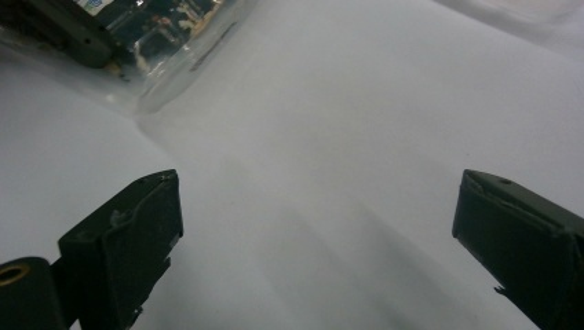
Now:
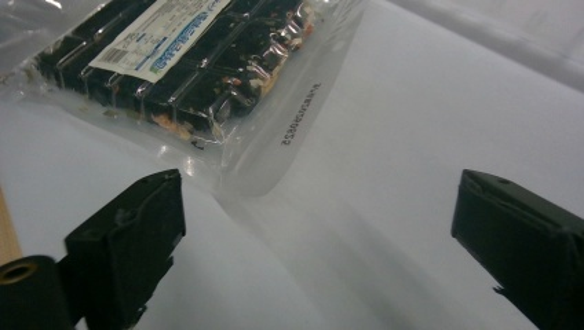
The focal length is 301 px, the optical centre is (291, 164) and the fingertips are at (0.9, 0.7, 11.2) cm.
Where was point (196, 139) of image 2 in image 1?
[123, 73]
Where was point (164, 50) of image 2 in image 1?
out of view
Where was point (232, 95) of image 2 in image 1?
[158, 32]
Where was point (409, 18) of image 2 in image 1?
out of view
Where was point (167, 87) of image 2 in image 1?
[99, 24]
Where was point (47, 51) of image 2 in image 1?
out of view
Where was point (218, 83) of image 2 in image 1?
[147, 21]
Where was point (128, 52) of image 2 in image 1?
out of view
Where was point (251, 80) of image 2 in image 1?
[180, 21]
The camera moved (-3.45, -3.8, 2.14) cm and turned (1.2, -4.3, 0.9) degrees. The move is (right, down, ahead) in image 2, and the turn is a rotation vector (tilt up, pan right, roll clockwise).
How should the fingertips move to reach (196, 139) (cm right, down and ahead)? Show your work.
Same point in image 1: (123, 73)
Lens distortion: small
Without the rotation = (123, 73) rotated by (-1.2, 4.3, -0.9) degrees = (151, 85)
Shift in y = 85 − 139 = -54 px
Pixels from centre = 85 − 164 = -79 px
Depth = (focal length × move down − pixels from centre × move ahead) / shift = (301 × (-3.8) − (-79) × 2.14) / (-54) = (-1143.8 − (-169.06)) / (-54) = -974.74 / (-54) = 18.1 cm
Right of the camera = (x − centre x) × depth / focal length = (196 − 291) × 18.1 / 301 = -5.7 cm
Down from the camera = (y − centre y) × depth / focal length = (139 − 164) × 18.1 / 301 = -1.5 cm
Offset = (right, down, depth) − fingertips = (-5.7, -1.5, 18.1) − (0.9, 0.7, 11.2) = (-6.6, -2.2, 6.9) cm
Between the fingers? no
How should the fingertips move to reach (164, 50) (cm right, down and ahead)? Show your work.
Same point in image 1: out of view, so can't triangulate
Depth by eye ≈ 19.8 cm
Right of the camera = (x − centre x) × depth / focal length = (164 − 291) × 19.8 / 301 = -8.4 cm
Down from the camera = (y − centre y) × depth / focal length = (50 − 164) × 19.8 / 301 = -7.5 cm
Offset = (right, down, depth) − fingertips = (-8.4, -7.5, 19.8) − (0.9, 0.7, 11.2) = (-9.3, -8.2, 8.6) cm
Between the fingers? no
